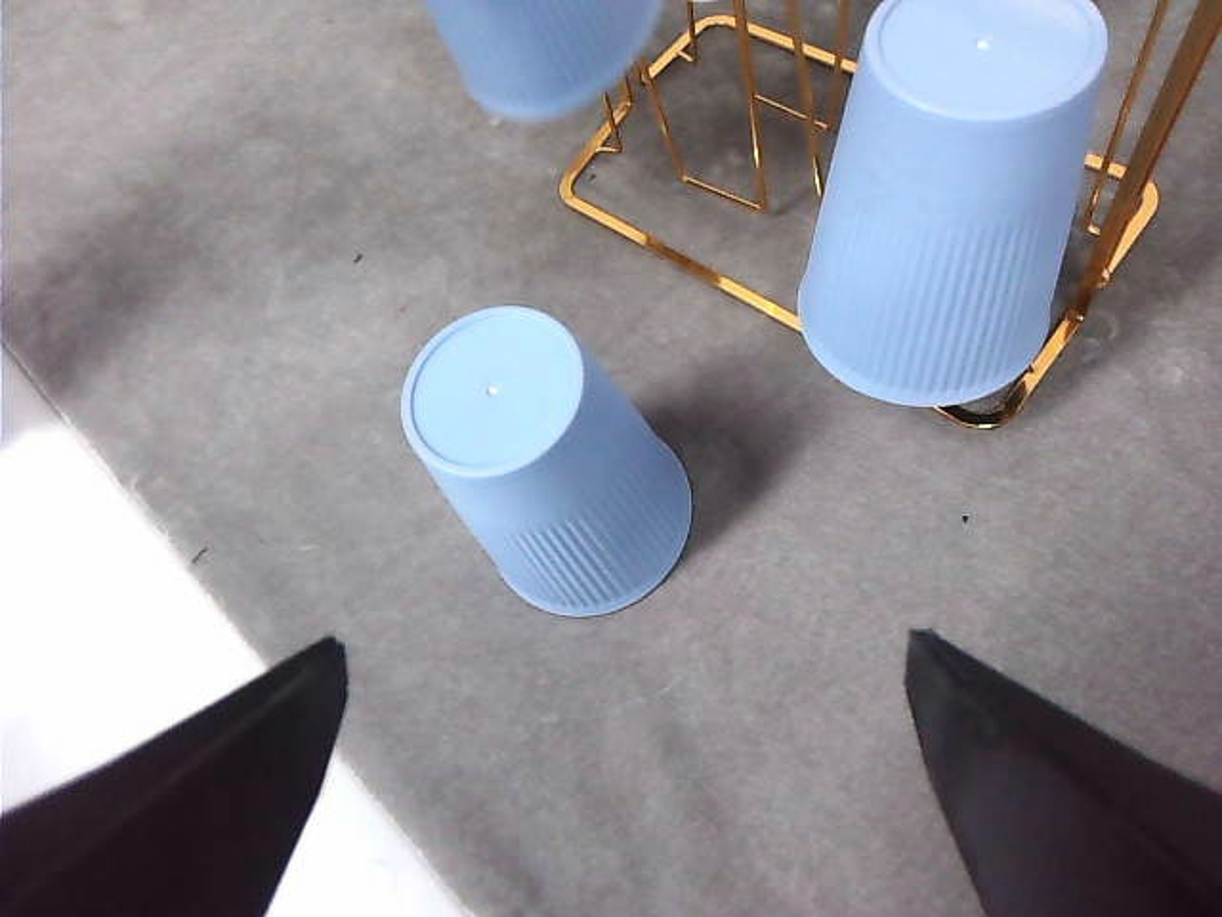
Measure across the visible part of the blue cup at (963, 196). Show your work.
True span ≈ 6.4 cm
Edges: (831, 170), (1071, 217)
Apparent span = sqrt((1071 - 831)^2 + (217 - 170)^2) = 245 px
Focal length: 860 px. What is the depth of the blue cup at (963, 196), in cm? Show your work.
Depth = focal length * true span / apparent span = 860 * 6.4 / 245 = 22.5 cm
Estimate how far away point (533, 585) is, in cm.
31.0
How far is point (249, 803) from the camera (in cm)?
9.6
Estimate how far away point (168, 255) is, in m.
0.454
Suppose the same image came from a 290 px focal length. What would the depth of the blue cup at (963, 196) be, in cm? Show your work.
Depth = focal length * true span / apparent span = 290 * 6.4 / 245 = 7.6 cm
